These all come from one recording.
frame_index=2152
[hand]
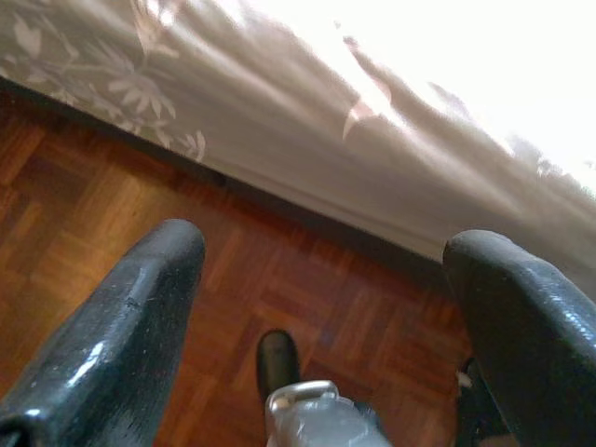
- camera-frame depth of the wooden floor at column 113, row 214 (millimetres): 691
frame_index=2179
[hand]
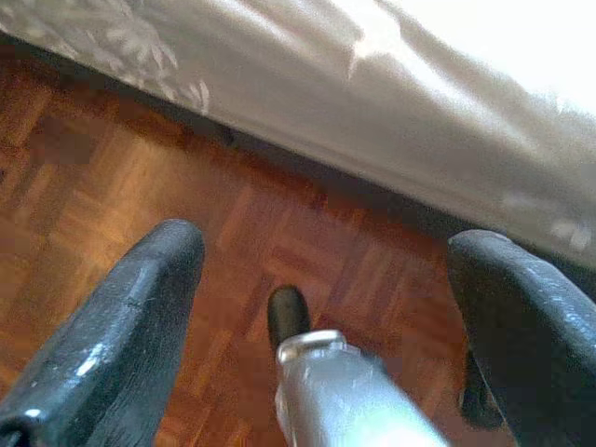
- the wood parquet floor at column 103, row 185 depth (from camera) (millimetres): 697
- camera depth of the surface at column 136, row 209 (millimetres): 691
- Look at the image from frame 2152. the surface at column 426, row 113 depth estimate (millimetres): 313
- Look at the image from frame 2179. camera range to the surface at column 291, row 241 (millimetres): 685
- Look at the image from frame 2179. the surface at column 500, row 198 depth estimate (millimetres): 377
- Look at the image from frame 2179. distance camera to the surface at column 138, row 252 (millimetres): 77
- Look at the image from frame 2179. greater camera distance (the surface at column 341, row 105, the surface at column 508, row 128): surface at column 341, row 105
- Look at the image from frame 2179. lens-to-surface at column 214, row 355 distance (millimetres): 672
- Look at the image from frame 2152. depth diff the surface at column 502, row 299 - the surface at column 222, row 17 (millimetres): -245
